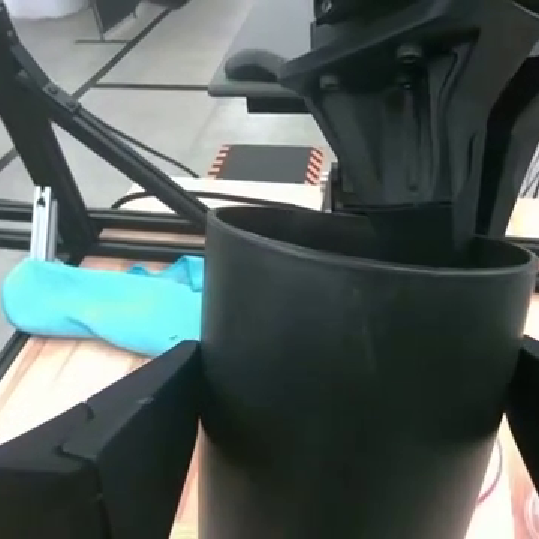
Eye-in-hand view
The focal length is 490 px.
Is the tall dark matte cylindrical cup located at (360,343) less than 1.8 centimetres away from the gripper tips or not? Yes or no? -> no
